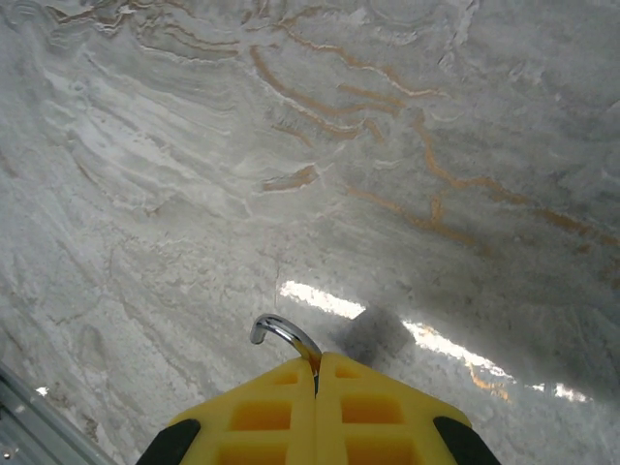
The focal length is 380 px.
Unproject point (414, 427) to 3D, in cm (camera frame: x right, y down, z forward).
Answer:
(1.7, 3.2, 6.1)

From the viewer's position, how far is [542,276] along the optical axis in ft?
0.322

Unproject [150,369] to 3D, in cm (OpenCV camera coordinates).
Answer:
(-8.6, 7.3, 20.1)

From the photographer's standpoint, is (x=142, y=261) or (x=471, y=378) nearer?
(x=471, y=378)

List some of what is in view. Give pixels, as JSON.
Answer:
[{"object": "silvery hook", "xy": [281, 334]}]

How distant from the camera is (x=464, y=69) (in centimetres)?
10.1

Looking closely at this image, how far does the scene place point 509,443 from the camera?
10.9 centimetres

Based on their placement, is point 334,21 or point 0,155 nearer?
point 334,21

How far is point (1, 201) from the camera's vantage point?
0.886 ft

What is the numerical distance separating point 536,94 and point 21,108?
278 millimetres

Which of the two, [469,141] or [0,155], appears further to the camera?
[0,155]

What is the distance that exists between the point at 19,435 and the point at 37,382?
81 millimetres

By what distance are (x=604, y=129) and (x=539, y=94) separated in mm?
16

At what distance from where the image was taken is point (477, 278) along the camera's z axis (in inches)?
4.21

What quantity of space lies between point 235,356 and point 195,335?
0.084ft

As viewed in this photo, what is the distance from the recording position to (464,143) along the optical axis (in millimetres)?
103

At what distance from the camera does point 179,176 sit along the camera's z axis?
0.166 metres

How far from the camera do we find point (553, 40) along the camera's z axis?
0.294ft
